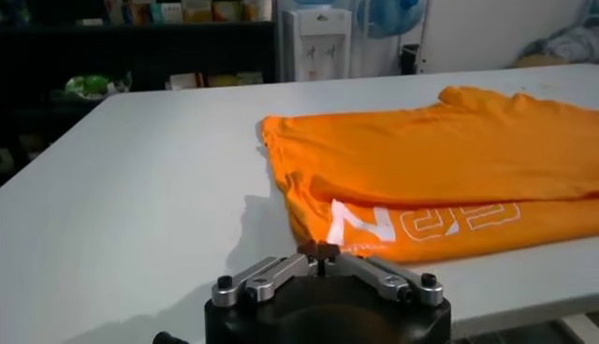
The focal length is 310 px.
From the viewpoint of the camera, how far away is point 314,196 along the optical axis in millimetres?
313

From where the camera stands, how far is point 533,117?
1.639 ft

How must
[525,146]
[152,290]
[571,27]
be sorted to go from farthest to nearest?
1. [571,27]
2. [525,146]
3. [152,290]

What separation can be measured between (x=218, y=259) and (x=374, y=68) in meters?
2.055

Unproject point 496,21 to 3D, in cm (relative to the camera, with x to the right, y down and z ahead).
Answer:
(130.9, -103.6, 205.0)

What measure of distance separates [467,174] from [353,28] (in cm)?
168.6

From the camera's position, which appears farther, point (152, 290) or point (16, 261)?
point (16, 261)

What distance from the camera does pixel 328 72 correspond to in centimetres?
165.4

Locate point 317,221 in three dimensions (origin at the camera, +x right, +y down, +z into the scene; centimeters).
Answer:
(1.4, 4.1, 27.4)

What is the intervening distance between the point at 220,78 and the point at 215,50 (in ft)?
0.513

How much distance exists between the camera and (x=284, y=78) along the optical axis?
1758 millimetres

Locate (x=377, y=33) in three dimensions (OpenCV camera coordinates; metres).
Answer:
(0.407, -0.766, 1.655)

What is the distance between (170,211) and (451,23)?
89.38 inches

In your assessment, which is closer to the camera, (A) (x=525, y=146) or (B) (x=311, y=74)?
(A) (x=525, y=146)

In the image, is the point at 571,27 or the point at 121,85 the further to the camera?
the point at 571,27

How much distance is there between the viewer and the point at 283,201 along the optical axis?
0.322 metres

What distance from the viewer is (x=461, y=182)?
1.112 ft

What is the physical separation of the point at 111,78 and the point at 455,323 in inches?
80.06

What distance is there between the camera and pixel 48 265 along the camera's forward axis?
0.251 m

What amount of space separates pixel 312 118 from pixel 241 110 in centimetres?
14.1

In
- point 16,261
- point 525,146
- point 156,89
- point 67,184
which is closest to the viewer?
point 16,261

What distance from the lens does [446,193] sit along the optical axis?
1.057 feet

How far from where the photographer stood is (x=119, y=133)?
0.480m
